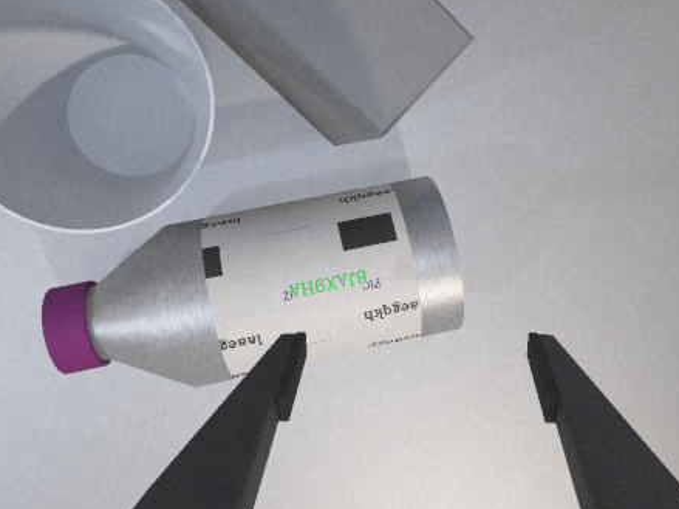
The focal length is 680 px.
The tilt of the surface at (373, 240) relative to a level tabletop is 27°.
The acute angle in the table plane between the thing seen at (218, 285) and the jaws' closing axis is 10°.
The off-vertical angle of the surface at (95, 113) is 90°.
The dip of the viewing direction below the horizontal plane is 81°.
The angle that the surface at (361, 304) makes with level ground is 12°.
